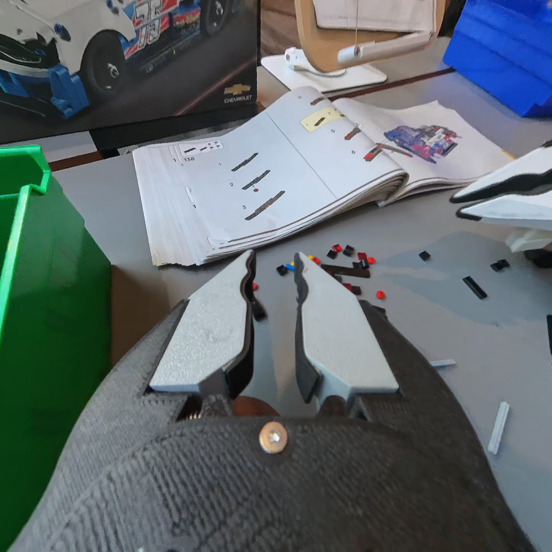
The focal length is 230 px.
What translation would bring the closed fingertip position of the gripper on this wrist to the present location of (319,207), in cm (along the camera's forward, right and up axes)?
(8.3, 4.5, 5.5)

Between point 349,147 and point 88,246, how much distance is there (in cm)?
26.3

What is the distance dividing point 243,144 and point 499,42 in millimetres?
552

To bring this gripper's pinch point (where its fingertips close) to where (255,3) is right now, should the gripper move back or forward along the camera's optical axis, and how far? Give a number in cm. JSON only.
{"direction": "forward", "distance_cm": 14.0}

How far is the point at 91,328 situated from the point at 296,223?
18.4cm

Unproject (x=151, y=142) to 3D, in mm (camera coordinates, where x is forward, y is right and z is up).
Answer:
(313, -168, 181)

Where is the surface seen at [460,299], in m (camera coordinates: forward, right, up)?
(0.222, 0.177, -0.022)

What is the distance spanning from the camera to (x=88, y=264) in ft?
0.543

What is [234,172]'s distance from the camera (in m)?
0.278

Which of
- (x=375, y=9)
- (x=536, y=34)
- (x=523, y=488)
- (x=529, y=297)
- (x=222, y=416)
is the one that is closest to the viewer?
(x=222, y=416)

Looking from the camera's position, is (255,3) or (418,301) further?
(255,3)

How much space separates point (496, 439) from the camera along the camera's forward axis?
6.33 inches

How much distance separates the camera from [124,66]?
0.282 m

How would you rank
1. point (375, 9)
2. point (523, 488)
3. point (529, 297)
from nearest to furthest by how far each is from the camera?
point (523, 488)
point (529, 297)
point (375, 9)

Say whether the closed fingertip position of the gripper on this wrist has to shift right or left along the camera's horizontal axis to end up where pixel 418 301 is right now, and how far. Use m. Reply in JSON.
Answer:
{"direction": "right", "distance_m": 0.134}

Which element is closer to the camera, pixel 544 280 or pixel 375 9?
pixel 544 280

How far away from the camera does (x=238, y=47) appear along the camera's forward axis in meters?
0.319

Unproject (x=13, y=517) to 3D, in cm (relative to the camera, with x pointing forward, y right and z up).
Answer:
(7.4, -8.4, -7.7)

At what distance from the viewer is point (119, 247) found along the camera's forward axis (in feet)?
0.735

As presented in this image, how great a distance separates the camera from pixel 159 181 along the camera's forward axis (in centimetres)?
26.8

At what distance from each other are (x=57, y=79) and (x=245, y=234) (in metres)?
0.290

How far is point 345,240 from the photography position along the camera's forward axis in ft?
0.818

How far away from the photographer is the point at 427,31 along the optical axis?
39.3cm

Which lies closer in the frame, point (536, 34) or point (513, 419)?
point (513, 419)

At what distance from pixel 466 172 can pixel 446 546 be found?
1.367 feet

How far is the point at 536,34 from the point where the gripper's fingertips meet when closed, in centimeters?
62.3

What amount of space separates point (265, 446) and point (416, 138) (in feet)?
1.460
